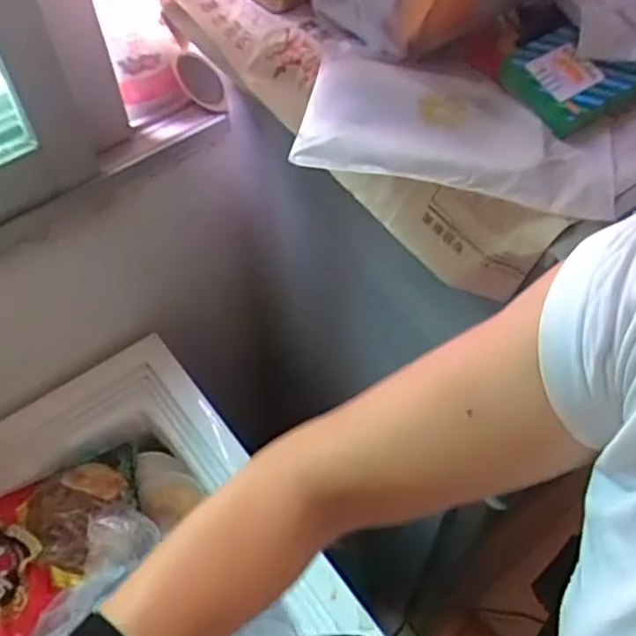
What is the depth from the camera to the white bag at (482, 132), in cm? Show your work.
Edges: (307, 103), (635, 164)
Physical size across the view ≈ 22.9 cm
Size in pixels = √((635 - 307)² + (164 - 103)²) = 334 px
Focal length ≈ 670 px
Distance = focal length × physical size / size in pixels = 670 × 22.9 / 334 = 45.9 cm
